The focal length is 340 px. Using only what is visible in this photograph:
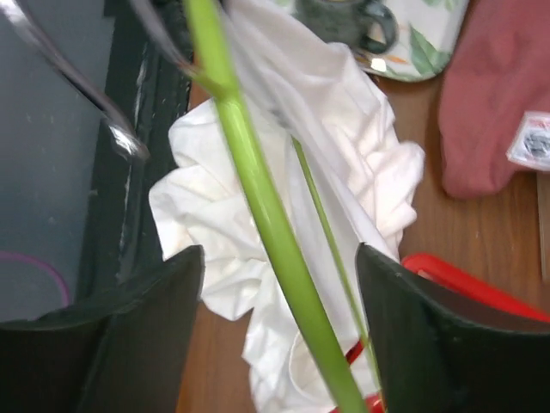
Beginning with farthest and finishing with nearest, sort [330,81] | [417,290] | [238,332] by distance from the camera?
[238,332], [330,81], [417,290]

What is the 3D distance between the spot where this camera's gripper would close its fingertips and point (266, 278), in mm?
190

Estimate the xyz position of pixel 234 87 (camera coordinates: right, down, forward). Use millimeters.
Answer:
(-18, -46, 124)

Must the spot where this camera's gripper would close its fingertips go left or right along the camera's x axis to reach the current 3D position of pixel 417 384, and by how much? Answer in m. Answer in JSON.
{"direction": "right", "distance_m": 0.036}

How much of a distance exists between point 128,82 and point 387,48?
313 millimetres

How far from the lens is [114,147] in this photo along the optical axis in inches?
16.35

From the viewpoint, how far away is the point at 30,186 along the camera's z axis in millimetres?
421

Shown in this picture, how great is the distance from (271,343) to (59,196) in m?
0.314

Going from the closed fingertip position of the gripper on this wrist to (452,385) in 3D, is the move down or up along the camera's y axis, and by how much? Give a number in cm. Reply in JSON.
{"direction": "down", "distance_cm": 1.7}

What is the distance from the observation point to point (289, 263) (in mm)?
121

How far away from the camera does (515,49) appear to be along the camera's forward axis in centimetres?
29.6

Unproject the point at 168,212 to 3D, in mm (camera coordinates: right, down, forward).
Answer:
(-124, 1, 370)

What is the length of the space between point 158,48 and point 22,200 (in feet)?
0.845

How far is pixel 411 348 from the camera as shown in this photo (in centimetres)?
8.9

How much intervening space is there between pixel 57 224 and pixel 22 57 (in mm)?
239

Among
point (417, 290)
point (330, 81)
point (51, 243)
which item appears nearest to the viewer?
point (417, 290)

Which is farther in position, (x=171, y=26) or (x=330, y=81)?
(x=171, y=26)

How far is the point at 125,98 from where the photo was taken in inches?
16.65

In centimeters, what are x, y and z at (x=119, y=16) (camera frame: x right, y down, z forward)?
(-21.4, -25.7, 44.1)

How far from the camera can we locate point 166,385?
0.104m

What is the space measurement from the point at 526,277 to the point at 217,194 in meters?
0.330

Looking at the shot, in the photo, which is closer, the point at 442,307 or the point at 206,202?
the point at 442,307

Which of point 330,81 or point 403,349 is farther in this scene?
point 330,81

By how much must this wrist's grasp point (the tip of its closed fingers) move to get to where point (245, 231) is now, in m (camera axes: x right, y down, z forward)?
(-0.035, 0.001, 0.187)

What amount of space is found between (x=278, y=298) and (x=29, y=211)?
13.27 inches

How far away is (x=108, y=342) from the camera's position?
70mm

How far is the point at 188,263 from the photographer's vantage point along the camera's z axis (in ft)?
0.422
